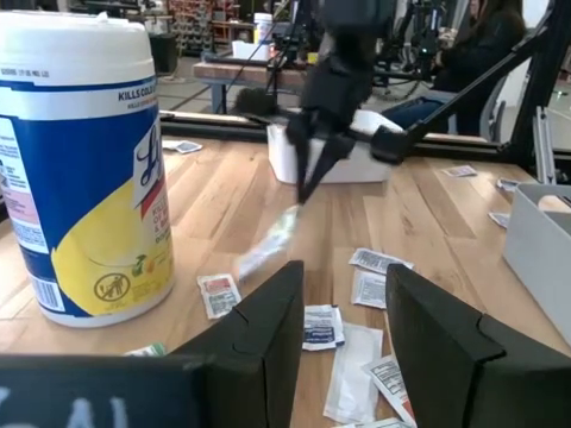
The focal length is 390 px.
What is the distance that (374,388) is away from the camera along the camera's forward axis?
0.860 ft

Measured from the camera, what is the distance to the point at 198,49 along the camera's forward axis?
4.140 meters

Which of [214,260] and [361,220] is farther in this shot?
[361,220]

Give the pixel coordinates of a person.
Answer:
(488,48)

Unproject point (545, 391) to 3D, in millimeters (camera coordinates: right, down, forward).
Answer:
(32, 22, 44)

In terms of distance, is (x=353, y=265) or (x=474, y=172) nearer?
(x=353, y=265)

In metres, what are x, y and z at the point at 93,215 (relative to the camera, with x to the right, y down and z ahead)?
(-0.128, 0.001, 0.270)

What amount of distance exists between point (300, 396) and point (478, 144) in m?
0.686

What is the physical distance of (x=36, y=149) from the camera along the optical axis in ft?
0.803

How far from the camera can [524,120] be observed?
0.666 meters

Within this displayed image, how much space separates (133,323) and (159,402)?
1.012ft

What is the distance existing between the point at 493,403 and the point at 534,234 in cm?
35.7

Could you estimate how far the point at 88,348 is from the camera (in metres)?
0.293

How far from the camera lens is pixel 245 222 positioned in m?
0.471

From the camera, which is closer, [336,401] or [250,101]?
[336,401]

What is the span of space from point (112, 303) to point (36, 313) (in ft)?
0.245

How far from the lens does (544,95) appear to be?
63.2 cm

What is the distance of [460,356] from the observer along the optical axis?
0.063 meters
